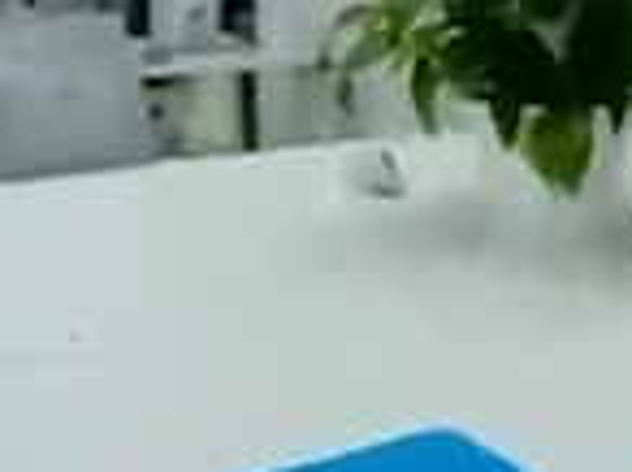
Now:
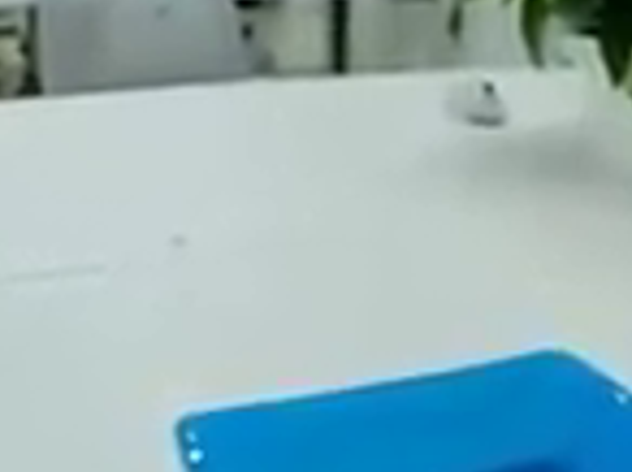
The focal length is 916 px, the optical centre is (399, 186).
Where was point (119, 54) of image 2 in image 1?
[27, 140]
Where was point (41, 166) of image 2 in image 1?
out of view
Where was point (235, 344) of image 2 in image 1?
[132, 438]
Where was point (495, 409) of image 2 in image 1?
out of view
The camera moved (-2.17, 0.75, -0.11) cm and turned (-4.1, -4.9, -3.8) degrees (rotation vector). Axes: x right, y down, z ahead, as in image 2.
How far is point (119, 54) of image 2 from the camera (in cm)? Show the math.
Match in image 1: (27, 140)
Lens distortion: too large to triangulate
Estimated depth ≈ 173.7 cm
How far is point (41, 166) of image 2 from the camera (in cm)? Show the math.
Match in image 1: out of view, so can't triangulate
Estimated depth ≈ 79.2 cm
